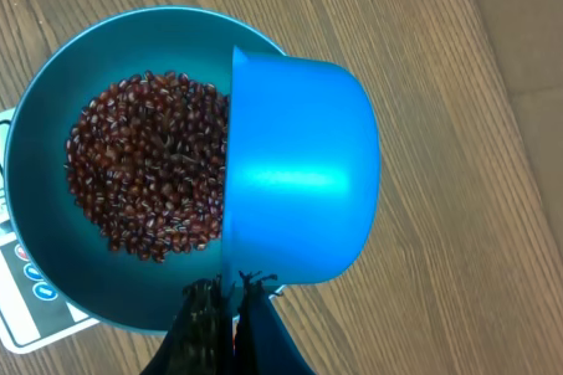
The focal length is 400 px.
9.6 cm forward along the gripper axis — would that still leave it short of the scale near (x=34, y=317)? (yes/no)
Yes.

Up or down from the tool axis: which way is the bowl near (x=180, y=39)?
Up.

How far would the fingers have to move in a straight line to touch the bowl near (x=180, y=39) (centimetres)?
17.1 cm.

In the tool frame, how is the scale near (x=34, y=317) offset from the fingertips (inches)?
Left by 5.3 in, down by 5.3 in, forward by 4.8 in.

